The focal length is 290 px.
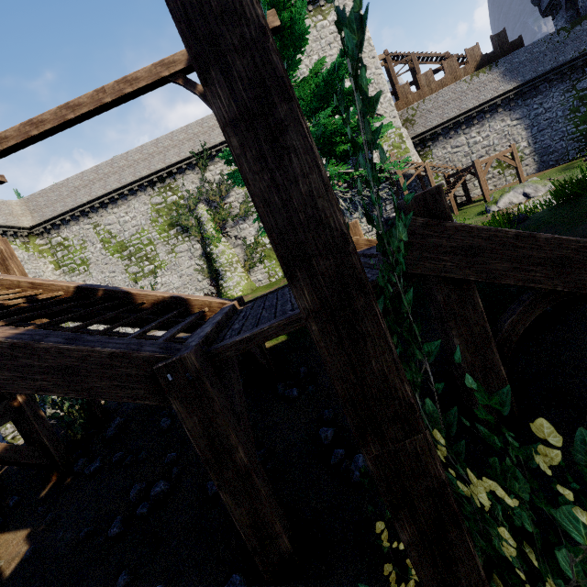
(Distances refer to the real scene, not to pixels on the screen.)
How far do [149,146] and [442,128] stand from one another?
26.9 m

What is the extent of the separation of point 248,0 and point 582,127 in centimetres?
3668

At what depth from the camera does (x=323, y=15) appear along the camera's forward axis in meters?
23.6

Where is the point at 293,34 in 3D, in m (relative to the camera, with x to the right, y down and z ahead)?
(0.01, -7.09, 8.03)

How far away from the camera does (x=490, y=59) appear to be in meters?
25.2

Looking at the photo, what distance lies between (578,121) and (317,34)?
23108 millimetres

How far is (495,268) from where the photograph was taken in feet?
9.10

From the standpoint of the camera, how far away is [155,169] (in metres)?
27.1

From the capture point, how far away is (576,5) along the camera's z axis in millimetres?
25891

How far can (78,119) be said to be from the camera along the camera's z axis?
6.49 m

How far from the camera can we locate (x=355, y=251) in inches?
51.1

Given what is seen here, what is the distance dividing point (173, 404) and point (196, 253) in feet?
91.2

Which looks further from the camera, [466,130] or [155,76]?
[466,130]

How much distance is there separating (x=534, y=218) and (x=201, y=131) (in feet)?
91.8

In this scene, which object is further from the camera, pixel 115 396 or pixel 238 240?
pixel 238 240

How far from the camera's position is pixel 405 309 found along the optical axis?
130 centimetres

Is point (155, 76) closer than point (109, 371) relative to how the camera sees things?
No

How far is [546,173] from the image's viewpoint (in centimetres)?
2458

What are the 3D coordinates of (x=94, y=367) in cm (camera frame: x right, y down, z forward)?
(-187, 69, 275)

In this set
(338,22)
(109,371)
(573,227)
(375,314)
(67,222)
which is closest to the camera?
(338,22)

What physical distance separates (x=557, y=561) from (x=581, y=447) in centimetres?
82

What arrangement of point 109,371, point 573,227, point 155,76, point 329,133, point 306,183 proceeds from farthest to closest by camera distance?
point 329,133 > point 155,76 > point 573,227 > point 109,371 > point 306,183

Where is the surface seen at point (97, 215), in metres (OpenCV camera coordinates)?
(-18.61, -7.45, 27.89)
